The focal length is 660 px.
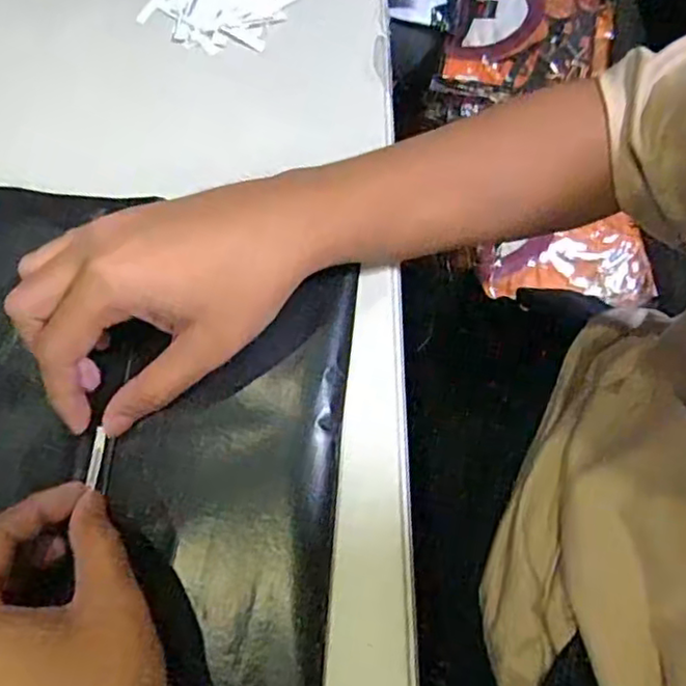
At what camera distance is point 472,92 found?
0.80 metres

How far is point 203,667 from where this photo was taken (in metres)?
0.31

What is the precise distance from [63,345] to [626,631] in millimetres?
327

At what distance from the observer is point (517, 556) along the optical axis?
455 millimetres

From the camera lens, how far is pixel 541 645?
0.43m

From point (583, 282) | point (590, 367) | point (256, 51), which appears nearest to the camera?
point (256, 51)

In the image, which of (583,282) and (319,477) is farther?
(583,282)

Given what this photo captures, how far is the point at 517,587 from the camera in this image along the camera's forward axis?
446 mm

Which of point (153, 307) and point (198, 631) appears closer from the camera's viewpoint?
point (153, 307)

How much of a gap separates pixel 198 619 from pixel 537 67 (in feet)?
2.41

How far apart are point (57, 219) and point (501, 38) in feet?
2.18

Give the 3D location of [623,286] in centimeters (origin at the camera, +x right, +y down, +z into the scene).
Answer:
(33.6, -7.0, 77.5)

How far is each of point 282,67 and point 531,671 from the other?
0.41 metres

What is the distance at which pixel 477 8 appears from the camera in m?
0.82

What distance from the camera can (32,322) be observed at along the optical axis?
0.31 metres

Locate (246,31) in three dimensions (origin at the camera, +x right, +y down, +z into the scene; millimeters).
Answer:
(-62, -201, 409)

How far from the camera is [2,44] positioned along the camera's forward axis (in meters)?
0.41

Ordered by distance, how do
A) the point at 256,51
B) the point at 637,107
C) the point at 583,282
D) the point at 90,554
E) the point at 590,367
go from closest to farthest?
the point at 90,554
the point at 637,107
the point at 256,51
the point at 590,367
the point at 583,282

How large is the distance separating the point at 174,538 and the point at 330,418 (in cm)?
9.2

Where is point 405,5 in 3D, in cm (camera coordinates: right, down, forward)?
(8.1, -43.6, 80.7)

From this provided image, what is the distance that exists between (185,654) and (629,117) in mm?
362

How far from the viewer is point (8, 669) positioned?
0.781ft
